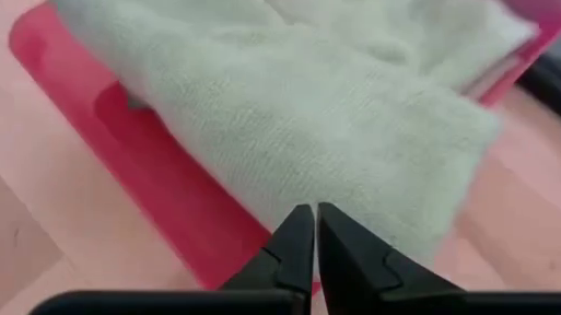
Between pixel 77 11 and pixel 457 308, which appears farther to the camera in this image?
pixel 77 11

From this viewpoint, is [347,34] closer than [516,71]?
No

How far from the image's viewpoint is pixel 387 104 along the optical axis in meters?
0.151

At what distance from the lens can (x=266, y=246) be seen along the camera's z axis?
7.6cm

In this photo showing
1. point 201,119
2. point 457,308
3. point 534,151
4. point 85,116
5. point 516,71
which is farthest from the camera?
point 534,151

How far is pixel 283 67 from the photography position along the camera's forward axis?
0.513 ft

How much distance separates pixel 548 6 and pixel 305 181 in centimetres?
19.3

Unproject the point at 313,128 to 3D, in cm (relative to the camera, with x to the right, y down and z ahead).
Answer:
(1.3, -1.2, 14.1)

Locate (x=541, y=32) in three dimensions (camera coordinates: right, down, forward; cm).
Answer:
(14.9, -7.1, 20.1)

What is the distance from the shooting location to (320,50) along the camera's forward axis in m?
0.165

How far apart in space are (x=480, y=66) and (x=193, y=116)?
15.3cm

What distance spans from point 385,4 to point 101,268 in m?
0.230

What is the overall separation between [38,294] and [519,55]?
0.943 feet

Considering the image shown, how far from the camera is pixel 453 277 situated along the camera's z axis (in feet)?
0.662

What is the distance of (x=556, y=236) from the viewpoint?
0.218m

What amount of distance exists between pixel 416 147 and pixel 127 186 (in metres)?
0.158

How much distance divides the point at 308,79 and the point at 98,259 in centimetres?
14.7

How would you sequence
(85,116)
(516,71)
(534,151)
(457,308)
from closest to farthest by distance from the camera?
(457,308) → (516,71) → (85,116) → (534,151)

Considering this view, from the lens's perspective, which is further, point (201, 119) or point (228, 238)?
point (228, 238)

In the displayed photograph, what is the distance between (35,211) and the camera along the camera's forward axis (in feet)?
0.642

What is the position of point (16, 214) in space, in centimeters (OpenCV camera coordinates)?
(-14.7, 3.2, 19.4)

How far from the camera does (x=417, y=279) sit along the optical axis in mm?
61

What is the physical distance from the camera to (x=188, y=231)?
197 millimetres
